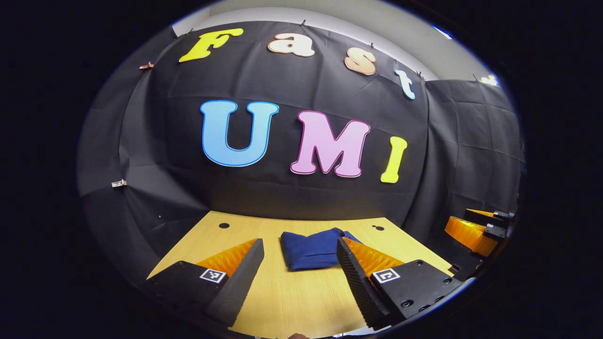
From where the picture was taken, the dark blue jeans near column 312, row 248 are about 20.6 in away.
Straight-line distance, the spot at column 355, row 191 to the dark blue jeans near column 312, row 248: 16.0 in.
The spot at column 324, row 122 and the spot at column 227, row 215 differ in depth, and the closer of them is the spot at column 324, row 122.
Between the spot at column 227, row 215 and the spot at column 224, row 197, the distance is 5.4 in.
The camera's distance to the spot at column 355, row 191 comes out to 29.8 in.
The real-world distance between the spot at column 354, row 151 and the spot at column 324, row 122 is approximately 8.3 in.
